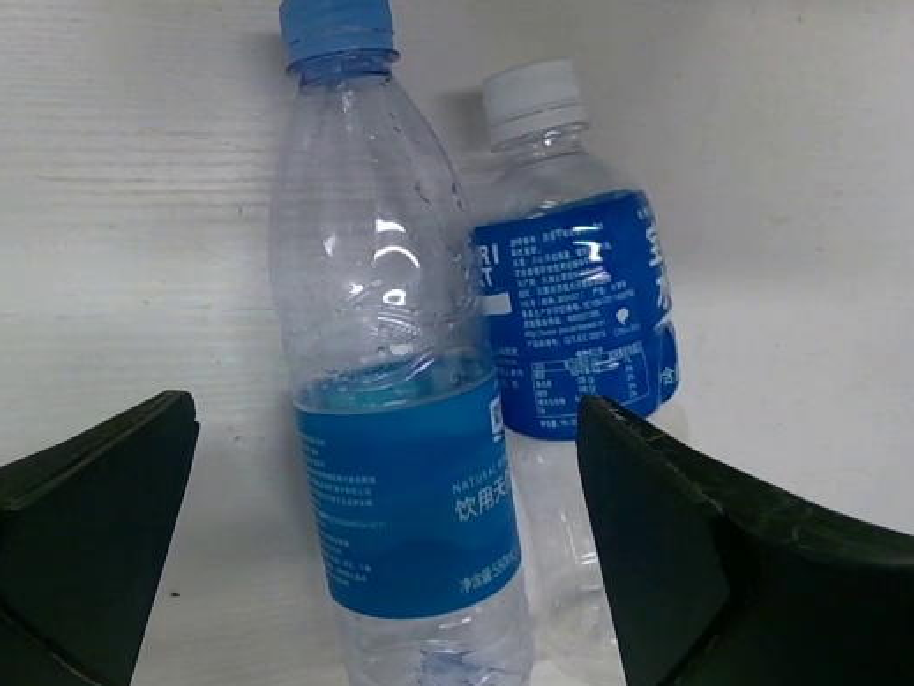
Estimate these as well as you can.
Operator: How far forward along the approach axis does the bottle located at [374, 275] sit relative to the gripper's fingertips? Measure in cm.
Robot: 6 centimeters
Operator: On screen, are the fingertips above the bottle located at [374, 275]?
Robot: nope
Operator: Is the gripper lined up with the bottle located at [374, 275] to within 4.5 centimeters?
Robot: yep
